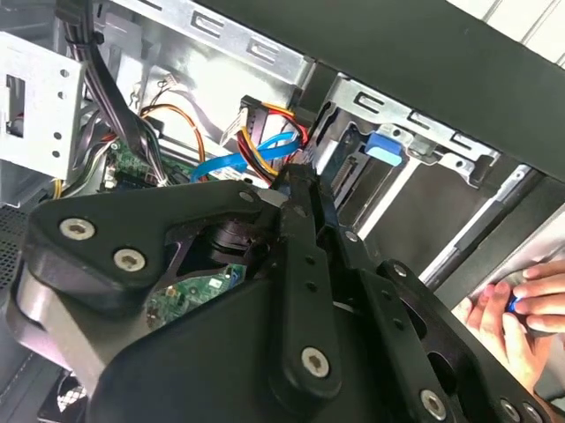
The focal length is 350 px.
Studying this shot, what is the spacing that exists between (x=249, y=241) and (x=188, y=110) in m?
0.24

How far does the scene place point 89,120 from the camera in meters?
0.23

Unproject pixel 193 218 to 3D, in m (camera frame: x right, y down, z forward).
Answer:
(-0.023, 0.002, 0.091)

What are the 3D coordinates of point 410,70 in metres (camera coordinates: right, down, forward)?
(0.049, -0.053, 0.131)

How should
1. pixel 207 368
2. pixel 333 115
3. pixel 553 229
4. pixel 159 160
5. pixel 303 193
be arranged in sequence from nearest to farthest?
pixel 207 368 < pixel 303 193 < pixel 333 115 < pixel 159 160 < pixel 553 229

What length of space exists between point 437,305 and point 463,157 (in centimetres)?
8.8

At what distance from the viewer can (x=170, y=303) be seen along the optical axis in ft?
1.40

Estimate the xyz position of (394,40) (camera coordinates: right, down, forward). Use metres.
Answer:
(0.041, -0.062, 0.127)

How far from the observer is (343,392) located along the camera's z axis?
0.07 meters

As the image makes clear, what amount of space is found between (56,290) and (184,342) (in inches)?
1.06

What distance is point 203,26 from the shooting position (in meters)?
0.13

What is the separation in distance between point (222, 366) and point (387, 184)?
0.14m

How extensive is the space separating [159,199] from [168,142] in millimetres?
257

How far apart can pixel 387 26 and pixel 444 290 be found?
137mm

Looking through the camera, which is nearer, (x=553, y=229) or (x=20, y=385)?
(x=20, y=385)

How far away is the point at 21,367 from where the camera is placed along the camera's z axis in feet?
1.14

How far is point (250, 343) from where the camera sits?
0.225 ft

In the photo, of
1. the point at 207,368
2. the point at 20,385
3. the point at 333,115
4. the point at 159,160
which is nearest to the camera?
the point at 207,368

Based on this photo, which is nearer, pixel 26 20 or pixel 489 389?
pixel 489 389

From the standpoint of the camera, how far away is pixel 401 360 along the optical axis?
0.235ft

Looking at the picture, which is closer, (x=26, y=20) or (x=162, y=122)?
(x=26, y=20)

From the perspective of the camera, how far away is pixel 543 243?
0.39 metres

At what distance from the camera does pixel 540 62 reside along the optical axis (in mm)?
128
